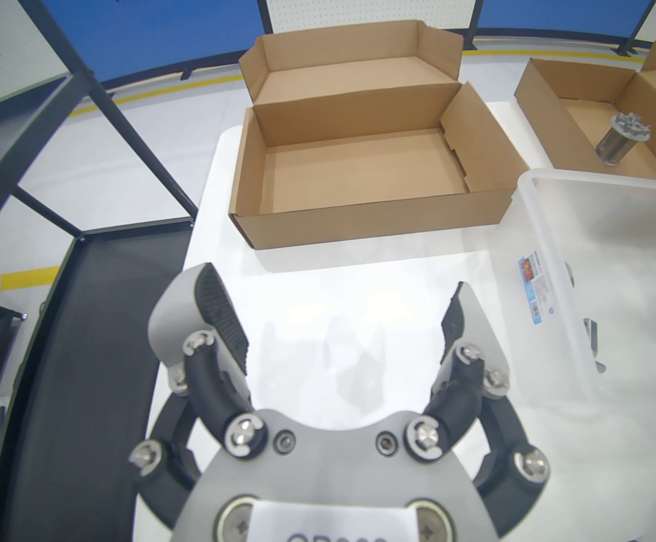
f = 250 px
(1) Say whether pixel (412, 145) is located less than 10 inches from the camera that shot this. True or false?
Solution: False.
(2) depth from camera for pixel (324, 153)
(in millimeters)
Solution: 377 millimeters.
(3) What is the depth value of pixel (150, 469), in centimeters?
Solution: 6.4 centimeters.
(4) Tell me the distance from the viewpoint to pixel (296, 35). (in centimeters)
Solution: 43.0 centimeters.
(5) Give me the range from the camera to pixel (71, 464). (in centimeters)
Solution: 36.4 centimeters.
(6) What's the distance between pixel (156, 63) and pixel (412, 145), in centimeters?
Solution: 198.3 centimeters.
